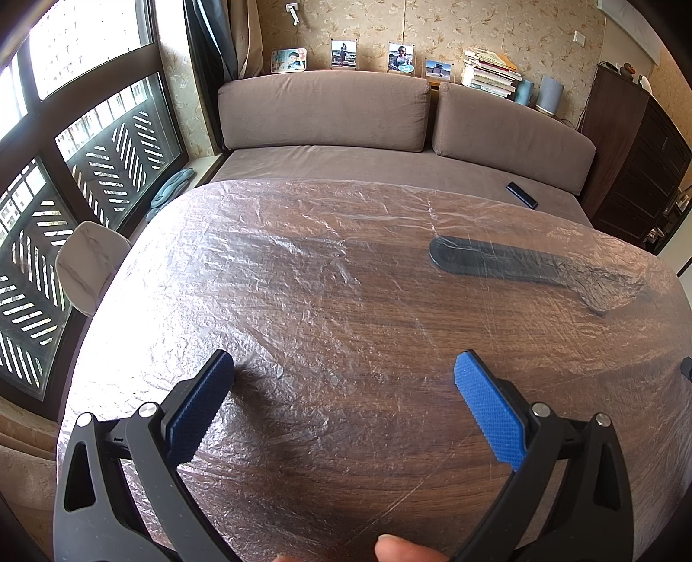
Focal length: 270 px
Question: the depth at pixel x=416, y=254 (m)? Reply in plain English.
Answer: The depth of pixel x=416, y=254 is 0.145 m.

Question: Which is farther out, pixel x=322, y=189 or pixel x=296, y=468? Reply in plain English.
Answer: For pixel x=322, y=189 versus pixel x=296, y=468, the deeper object is pixel x=322, y=189.

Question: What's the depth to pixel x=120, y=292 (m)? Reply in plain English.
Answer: Pixel x=120, y=292 sits 0.129 m from the camera.

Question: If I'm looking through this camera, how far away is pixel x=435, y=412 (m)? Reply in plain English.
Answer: In this image, the depth of pixel x=435, y=412 is roughly 0.097 m.

